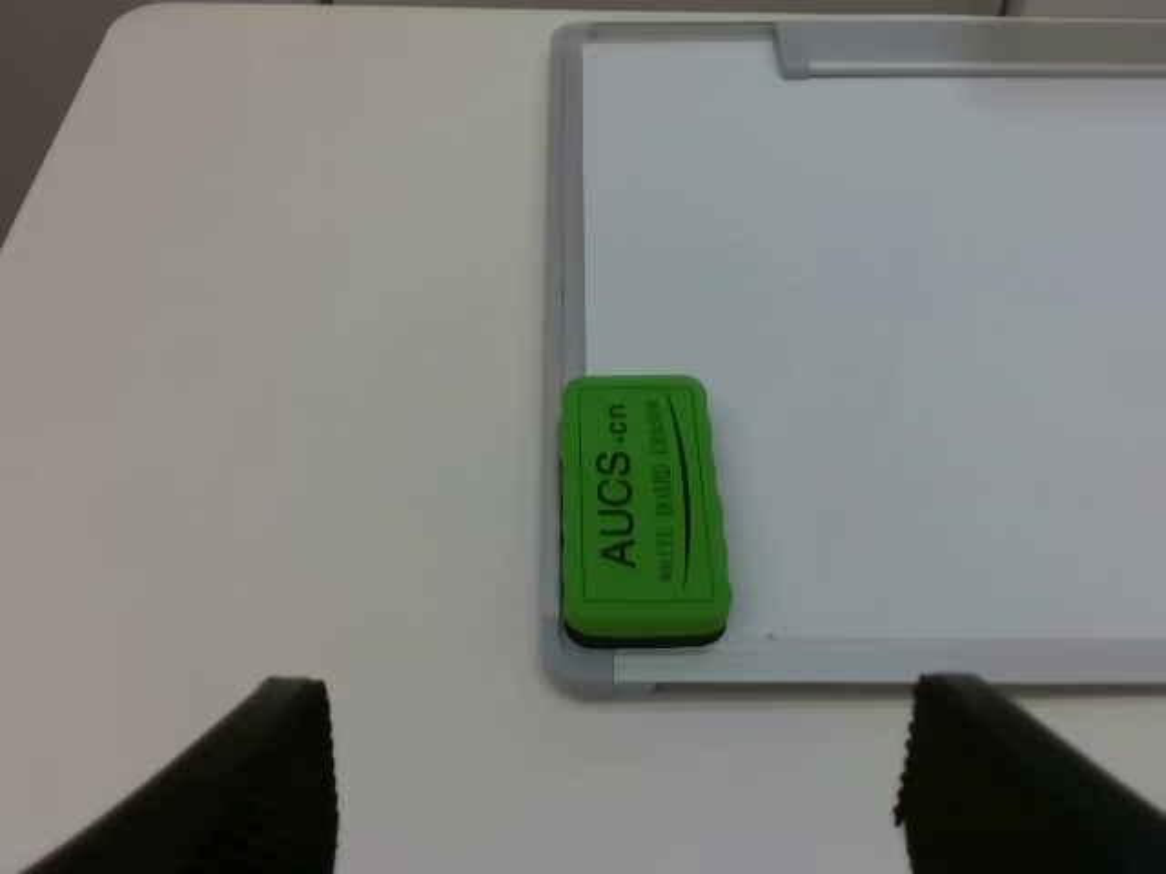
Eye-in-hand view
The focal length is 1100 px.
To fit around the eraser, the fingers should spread 60 mm.
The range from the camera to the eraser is 414 mm.
